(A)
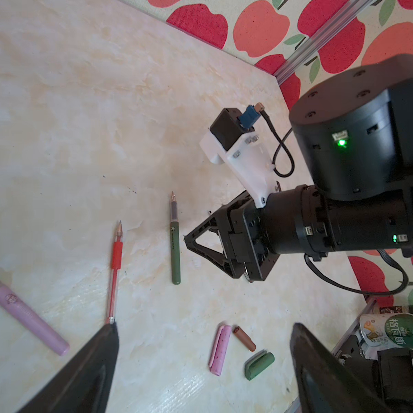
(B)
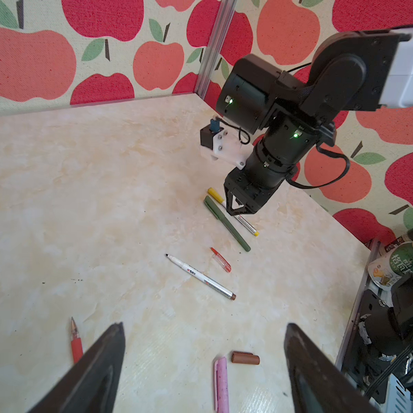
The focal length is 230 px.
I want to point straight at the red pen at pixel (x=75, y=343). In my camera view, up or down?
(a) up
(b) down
b
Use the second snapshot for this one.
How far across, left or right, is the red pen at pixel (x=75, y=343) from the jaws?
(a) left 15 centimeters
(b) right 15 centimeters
a
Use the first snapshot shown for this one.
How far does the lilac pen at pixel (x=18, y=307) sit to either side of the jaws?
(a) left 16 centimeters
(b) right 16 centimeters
a
